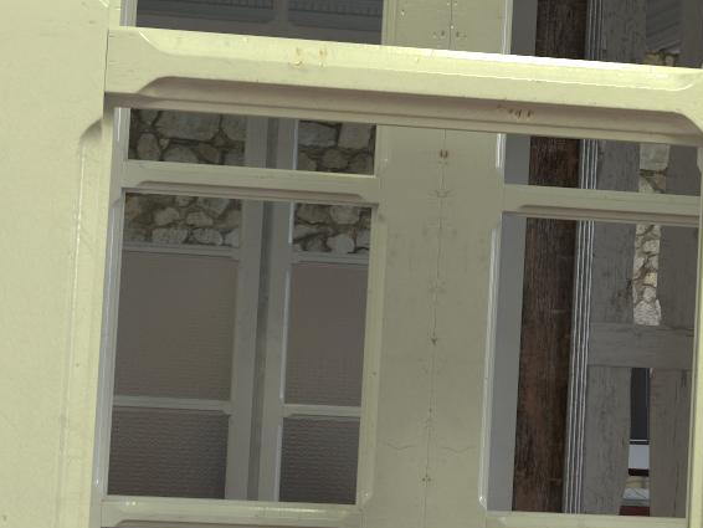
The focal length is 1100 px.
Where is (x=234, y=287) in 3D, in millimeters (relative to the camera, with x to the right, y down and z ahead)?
(-316, 64, 2945)

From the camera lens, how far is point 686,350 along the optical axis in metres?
3.18

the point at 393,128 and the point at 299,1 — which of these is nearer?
the point at 393,128

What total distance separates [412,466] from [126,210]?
1627 millimetres

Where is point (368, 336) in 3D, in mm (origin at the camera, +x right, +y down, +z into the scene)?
(21, 95, 1473)

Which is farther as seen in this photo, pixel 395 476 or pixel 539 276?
pixel 539 276

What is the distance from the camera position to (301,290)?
298 centimetres

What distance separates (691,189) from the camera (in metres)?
3.18

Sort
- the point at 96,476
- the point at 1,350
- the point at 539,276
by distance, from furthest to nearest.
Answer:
the point at 539,276 → the point at 96,476 → the point at 1,350

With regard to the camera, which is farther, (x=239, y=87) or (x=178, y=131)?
(x=178, y=131)

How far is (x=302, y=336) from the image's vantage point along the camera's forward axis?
2979 millimetres

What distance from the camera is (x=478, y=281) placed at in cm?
148

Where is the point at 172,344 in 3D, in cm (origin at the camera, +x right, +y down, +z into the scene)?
(-48, 22, 292)

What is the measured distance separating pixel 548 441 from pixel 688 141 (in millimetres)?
2565

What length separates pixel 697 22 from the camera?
318 centimetres

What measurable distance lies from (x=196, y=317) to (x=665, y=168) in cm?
401

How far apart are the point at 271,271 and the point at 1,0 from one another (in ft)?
7.90

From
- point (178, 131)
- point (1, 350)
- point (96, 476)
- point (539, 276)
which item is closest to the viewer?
point (1, 350)

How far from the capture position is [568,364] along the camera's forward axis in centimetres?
312

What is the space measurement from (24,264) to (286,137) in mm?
2427

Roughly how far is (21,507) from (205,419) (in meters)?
2.41

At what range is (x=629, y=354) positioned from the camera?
315 centimetres

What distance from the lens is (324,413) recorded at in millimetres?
2978
